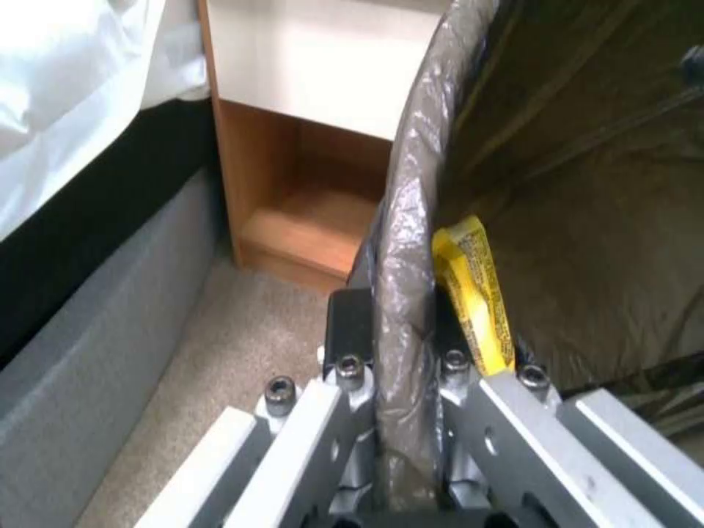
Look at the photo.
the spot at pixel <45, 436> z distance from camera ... 422 millimeters.
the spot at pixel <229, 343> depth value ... 650 millimeters.
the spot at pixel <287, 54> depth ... 513 millimeters.
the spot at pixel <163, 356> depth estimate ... 607 millimeters.
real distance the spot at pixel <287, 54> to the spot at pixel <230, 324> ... 378 millimeters.
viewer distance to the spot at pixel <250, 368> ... 624 millimeters.
